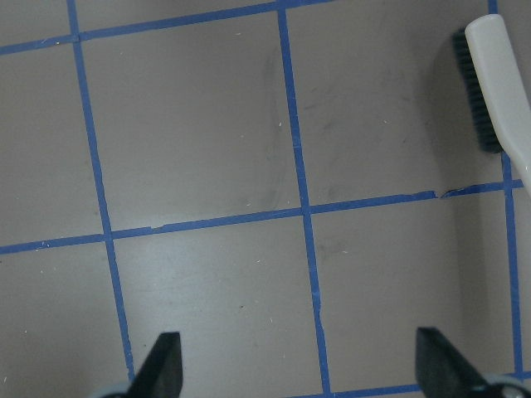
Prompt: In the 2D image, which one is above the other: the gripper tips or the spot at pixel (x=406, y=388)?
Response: the gripper tips

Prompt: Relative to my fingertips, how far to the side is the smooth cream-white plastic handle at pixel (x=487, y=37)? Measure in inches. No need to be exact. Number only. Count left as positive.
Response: -8

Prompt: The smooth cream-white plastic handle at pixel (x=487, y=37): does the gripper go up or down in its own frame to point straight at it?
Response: up

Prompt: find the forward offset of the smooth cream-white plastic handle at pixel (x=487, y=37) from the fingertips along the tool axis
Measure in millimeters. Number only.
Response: 252

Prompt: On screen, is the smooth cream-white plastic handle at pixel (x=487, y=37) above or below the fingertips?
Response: above

